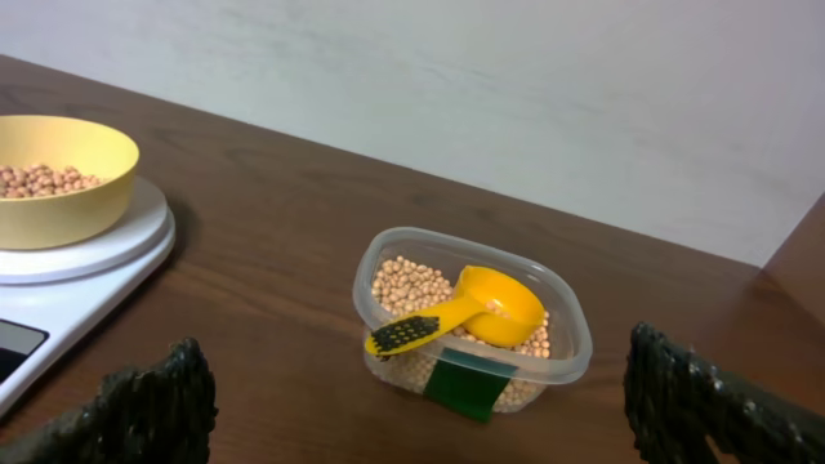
Of the yellow scoop and the bowl at [44, 221], the one the claw is nearest to is the yellow scoop.
The estimated depth of the scale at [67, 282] from the camera is 263mm.
The scale is positioned to the gripper's left.
